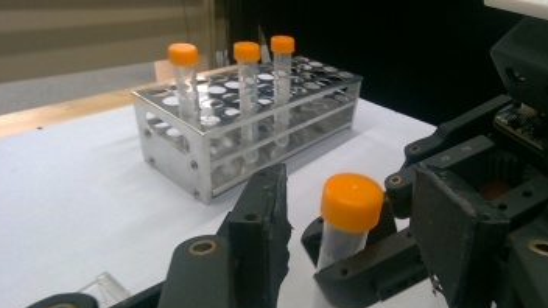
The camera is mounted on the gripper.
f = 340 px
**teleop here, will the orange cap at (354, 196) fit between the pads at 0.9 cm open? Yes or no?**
no

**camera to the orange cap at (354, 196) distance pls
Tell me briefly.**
Seen from the camera, the orange cap at (354, 196) lies at a depth of 0.113 m.

